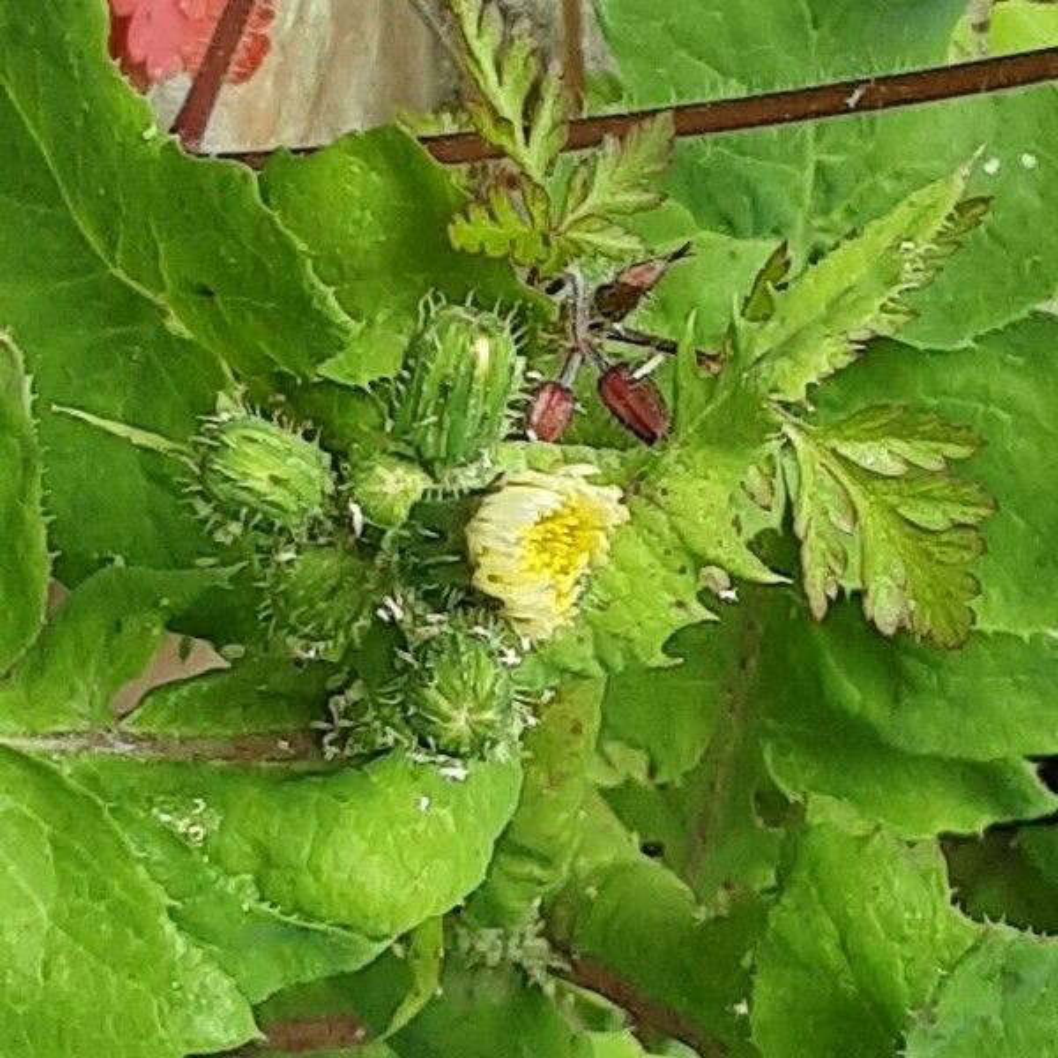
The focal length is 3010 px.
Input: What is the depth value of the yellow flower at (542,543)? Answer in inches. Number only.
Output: 8.6
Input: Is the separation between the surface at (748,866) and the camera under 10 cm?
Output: no
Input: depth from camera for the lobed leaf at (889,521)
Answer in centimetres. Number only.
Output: 25.0
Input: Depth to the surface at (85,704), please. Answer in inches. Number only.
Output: 9.8
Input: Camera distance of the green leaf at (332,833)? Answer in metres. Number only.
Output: 0.243
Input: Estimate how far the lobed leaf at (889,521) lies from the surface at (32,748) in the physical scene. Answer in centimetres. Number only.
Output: 7.3
